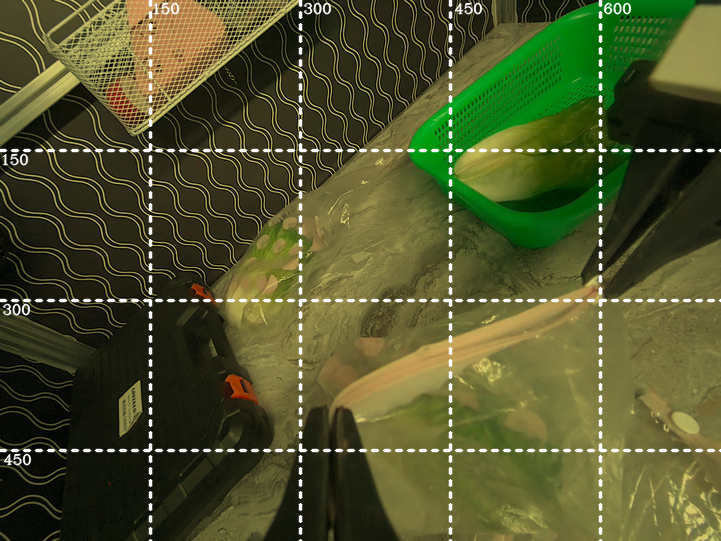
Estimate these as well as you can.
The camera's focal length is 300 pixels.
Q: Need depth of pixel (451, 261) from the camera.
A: I'd say 17.7 in.
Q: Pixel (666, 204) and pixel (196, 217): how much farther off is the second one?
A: My estimate is 16.3 in.
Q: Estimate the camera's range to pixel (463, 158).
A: That's 17.3 in.
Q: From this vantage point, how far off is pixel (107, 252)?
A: Its depth is about 20.2 in.
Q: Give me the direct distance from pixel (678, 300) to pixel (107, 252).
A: Somewhere around 31.4 in.
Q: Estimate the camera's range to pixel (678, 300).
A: The depth is 13.0 in.
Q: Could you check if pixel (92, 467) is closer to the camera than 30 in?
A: yes
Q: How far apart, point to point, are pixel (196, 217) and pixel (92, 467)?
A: I get 15.5 in.
